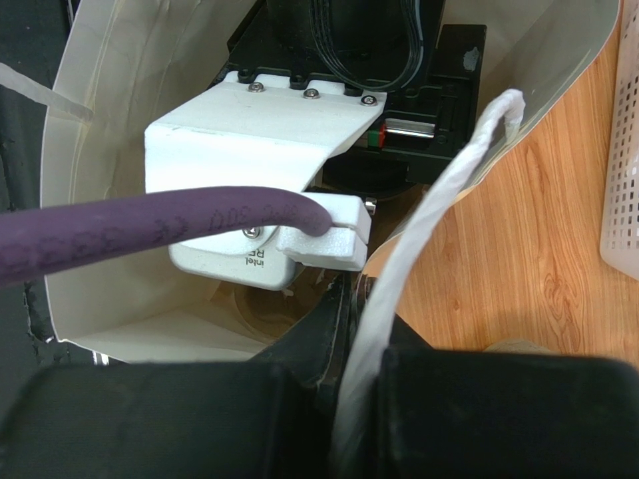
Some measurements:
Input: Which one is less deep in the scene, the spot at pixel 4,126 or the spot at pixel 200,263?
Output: the spot at pixel 200,263
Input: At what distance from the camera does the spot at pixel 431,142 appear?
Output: 6.1 in
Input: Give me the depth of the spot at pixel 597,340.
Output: 15.9 in
